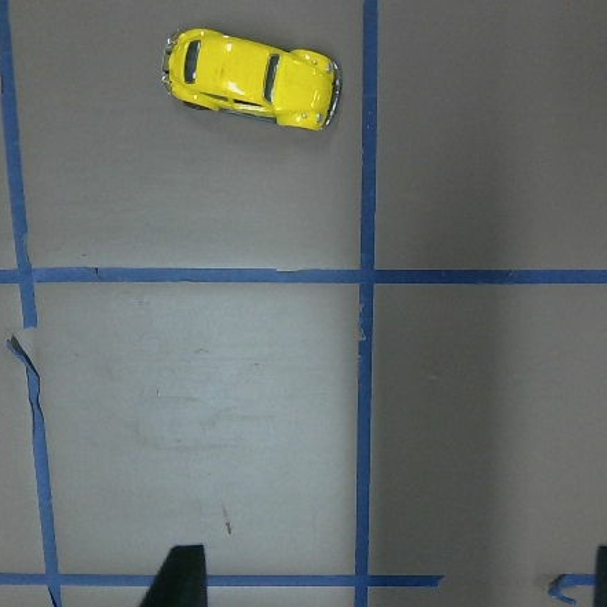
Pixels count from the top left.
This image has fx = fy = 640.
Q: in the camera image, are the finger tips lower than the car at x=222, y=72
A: Yes.
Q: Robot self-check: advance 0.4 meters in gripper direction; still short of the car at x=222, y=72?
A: no
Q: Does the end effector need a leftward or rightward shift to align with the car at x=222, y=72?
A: Should be left.
